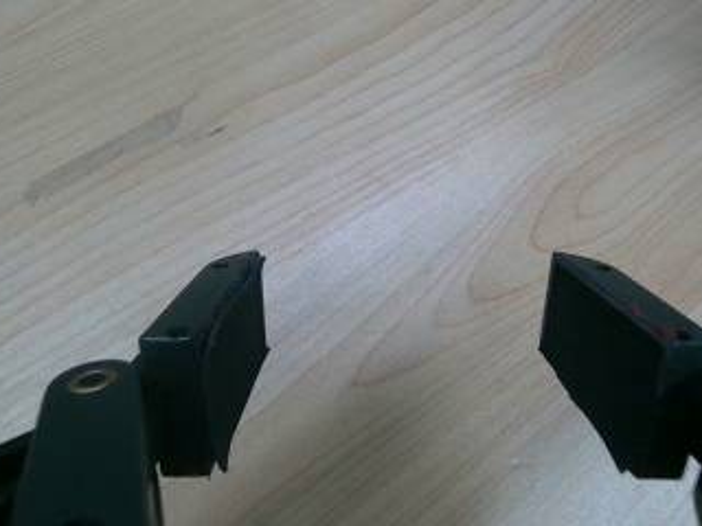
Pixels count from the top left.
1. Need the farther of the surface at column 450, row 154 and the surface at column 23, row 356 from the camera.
surface at column 450, row 154
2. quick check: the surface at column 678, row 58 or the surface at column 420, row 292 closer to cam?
surface at column 420, row 292
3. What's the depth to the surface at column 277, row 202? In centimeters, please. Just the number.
16.6
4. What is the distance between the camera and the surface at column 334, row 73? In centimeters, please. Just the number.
19.2
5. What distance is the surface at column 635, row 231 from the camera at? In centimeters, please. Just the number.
16.0
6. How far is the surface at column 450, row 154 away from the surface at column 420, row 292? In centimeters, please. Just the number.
5.7
